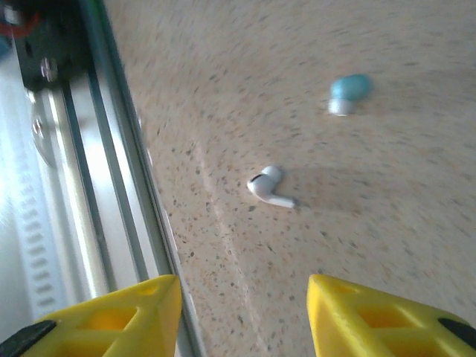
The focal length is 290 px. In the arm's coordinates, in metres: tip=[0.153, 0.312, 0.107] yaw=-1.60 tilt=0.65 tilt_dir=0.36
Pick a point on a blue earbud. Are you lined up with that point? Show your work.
Blue earbud: pixel (349, 93)
Going straight down, the gripper lands at: (284, 254)
Error right in the picture ~ 0.044 m
Error up in the picture ~ 0.095 m
Picture right, in the arm's axes = (cos(yaw), sin(yaw)) = (cos(-1.60), sin(-1.60)) = (-0.029, -1.000)
Picture up, in the arm's axes = (-sin(yaw), cos(yaw)) = (1.000, -0.029)
Move = error right * picture right + error up * picture up = 0.044 * (-0.029, -1.000) + 0.095 * (1.000, -0.029) = (0.094, -0.047) m
New position = tip + move = (0.153, 0.312) + (0.094, -0.047) = (0.247, 0.265) m
Length of the move = sqrt(0.094**2 + (-0.047)**2) = 0.105 m
Lined up (within 0.02 m)? 0.105 >= 0.02, so no
